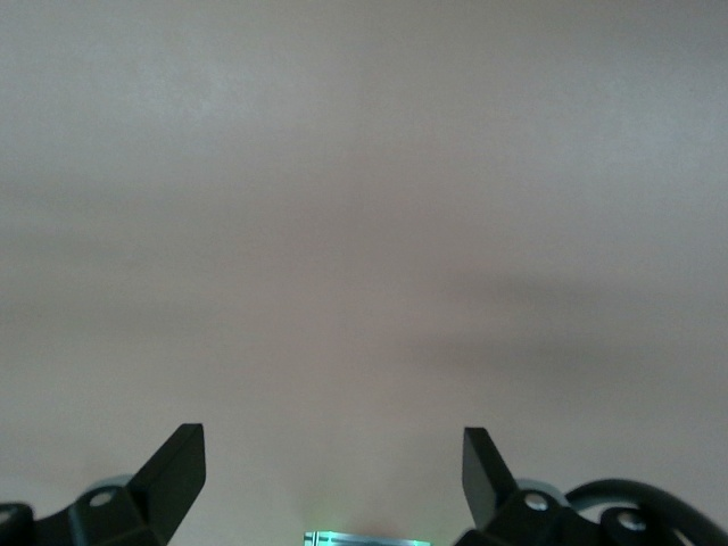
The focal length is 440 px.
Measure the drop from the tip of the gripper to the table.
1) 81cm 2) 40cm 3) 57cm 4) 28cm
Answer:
2
